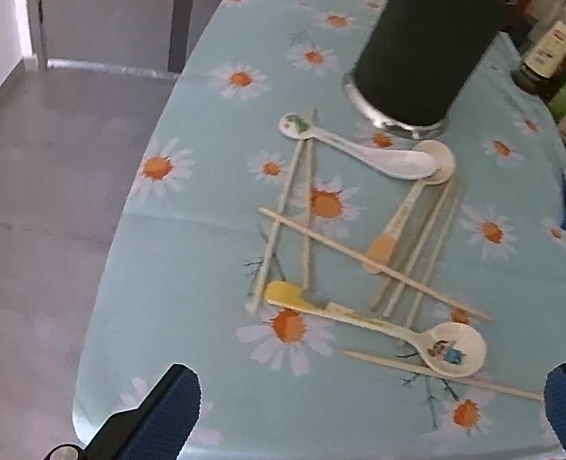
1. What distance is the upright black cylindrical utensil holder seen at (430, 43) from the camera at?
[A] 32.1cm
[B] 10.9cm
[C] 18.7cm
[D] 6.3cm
A
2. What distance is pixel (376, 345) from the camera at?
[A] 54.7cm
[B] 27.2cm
B
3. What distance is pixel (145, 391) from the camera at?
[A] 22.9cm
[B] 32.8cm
A
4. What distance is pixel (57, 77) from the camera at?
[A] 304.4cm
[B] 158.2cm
B
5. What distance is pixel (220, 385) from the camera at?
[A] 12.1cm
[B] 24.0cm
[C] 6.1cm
B
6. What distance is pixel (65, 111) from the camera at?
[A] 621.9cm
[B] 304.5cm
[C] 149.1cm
C
